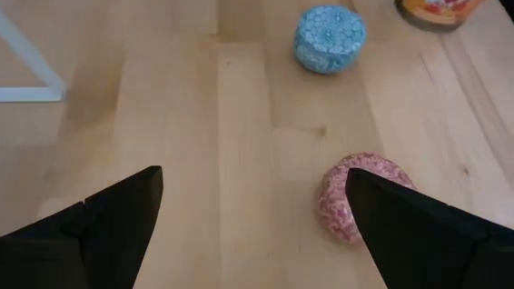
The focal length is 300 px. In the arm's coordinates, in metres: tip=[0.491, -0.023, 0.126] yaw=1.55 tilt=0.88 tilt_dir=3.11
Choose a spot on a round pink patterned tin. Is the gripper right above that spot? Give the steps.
Round pink patterned tin: pixel (337, 200)
Going straight down, the gripper lands at: (239, 241)
Gap right in the image ~ 0.064 m
Gap up in the image ~ 0.018 m
Image right, in the arm's axes = (cos(yaw), sin(yaw)) = (cos(1.55), sin(1.55)) = (0.021, 1.000)
Image up, in the arm's axes = (-sin(yaw), cos(yaw)) = (-1.000, 0.021)
Move = gap right * image right + gap up * image up = 0.064 * (0.021, 1.000) + 0.018 * (-1.000, 0.021) = (-0.017, 0.064) m
Goal = tip + move = (0.491, -0.023) + (-0.017, 0.064) = (0.474, 0.041) m
Distance to move = sqrt((-0.017)**2 + 0.064**2) = 0.066 m
Lined up (within 0.02 m)? 0.066 >= 0.02, so no
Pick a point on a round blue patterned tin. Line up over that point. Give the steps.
Round blue patterned tin: pixel (331, 38)
Going straight down, the gripper lands at: (239, 241)
Gap right in the image ~ 0.084 m
Gap up in the image ~ 0.162 m
Image right, in the arm's axes = (cos(yaw), sin(yaw)) = (cos(1.55), sin(1.55)) = (0.021, 1.000)
Image up, in the arm's axes = (-sin(yaw), cos(yaw)) = (-1.000, 0.021)
Move = gap right * image right + gap up * image up = 0.084 * (0.021, 1.000) + 0.162 * (-1.000, 0.021) = (-0.160, 0.087) m
Goal = tip + move = (0.491, -0.023) + (-0.160, 0.087) = (0.331, 0.064) m
Distance to move = sqrt((-0.160)**2 + 0.087**2) = 0.182 m
Lined up before the move (within 0.02 m)? 0.182 >= 0.02, so no
